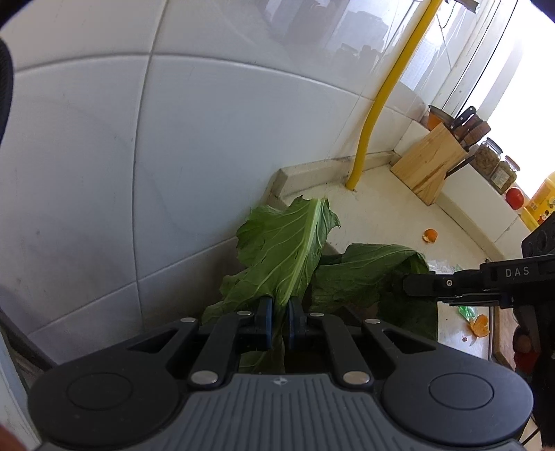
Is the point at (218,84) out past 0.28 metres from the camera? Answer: no
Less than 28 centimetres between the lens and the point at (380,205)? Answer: no
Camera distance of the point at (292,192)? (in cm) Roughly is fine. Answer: ~39 centimetres
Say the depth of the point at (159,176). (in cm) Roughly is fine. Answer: ~20 centimetres
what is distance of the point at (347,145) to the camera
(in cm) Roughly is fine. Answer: ~45 centimetres
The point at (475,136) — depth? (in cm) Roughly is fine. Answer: ~48 centimetres
